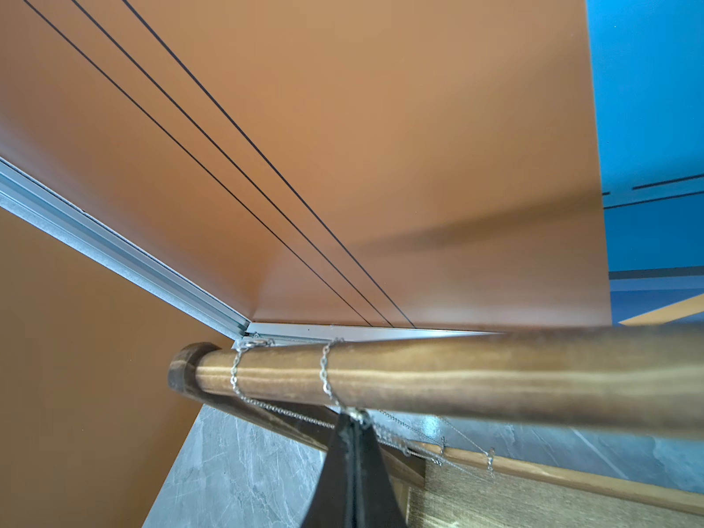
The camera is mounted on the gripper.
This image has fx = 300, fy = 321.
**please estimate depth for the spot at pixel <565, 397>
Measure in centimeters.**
It's about 6.2 centimetres away.

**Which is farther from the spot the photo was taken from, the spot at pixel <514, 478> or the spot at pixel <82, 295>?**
I'd go with the spot at pixel <82, 295>.

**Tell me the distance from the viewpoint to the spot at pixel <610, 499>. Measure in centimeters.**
Looks like 20.9 centimetres.

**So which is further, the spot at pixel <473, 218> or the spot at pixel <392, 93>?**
It's the spot at pixel <473, 218>.

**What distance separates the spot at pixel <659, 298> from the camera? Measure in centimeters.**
Somewhere near 22.2 centimetres.

